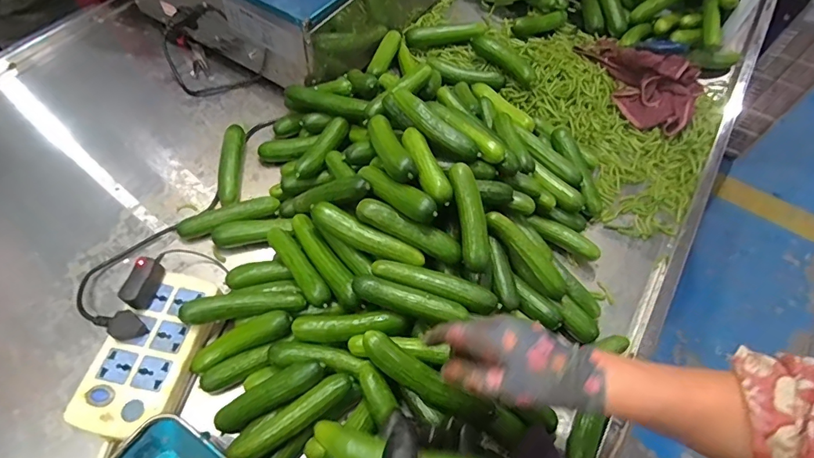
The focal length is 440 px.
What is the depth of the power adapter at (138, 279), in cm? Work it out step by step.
Edges: (155, 260), (130, 306)
Actual span ≈ 6.2 cm
Apparent span = √((155 − 130)² + (306 − 260)²) = 52 px
Depth = focal length × actual span ÷ apparent span = 440 × 6.2 ÷ 52 = 52.5 cm
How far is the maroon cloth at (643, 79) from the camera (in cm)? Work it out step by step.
Edges: (573, 49), (697, 79)
Actual span ≈ 22.4 cm
Apparent span = √((697 − 573)² + (79 − 49)²) = 128 px
Depth = focal length × actual span ÷ apparent span = 440 × 22.4 ÷ 128 = 77.0 cm
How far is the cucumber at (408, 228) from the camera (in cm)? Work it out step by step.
Edges: (357, 204), (461, 256)
Actual span ≈ 13.7 cm
Apparent span = √((461 − 357)² + (256 − 204)²) = 116 px
Depth = focal length × actual span ÷ apparent span = 440 × 13.7 ÷ 116 = 52.0 cm
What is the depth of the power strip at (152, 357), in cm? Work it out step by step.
Edges: (196, 277), (103, 436)
Actual span ≈ 21.0 cm
Apparent span = √((196 − 103)² + (436 − 277)²) = 184 px
Depth = focal length × actual span ÷ apparent span = 440 × 21.0 ÷ 184 = 50.2 cm
